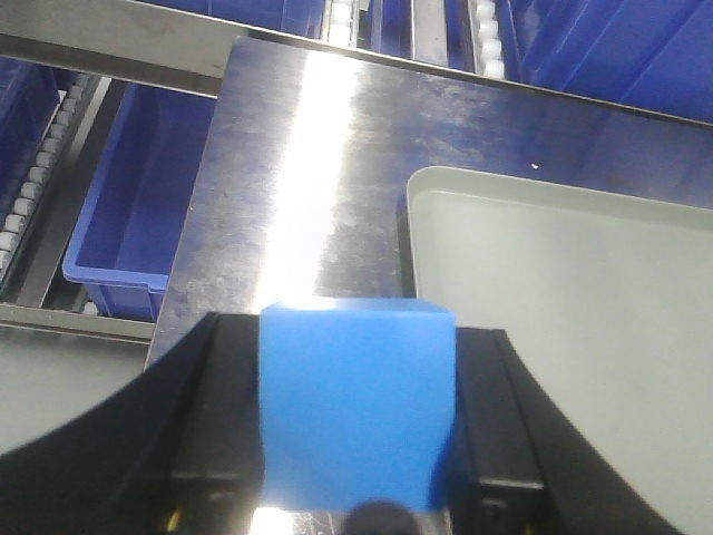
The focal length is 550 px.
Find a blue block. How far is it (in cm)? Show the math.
Position in the image: (358, 372)
Edge pixels: (260, 403), (454, 405)
Span in the image = √((454 − 260)² + (405 − 403)²) = 194 px
Physical span ≈ 3.3 cm
Distance from the camera = focal length × physical span / span in the image = 550 × 3.3 / 194 = 9.4 cm
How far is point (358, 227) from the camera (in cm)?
36.4
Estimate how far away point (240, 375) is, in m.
0.098
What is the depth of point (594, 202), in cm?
41.0
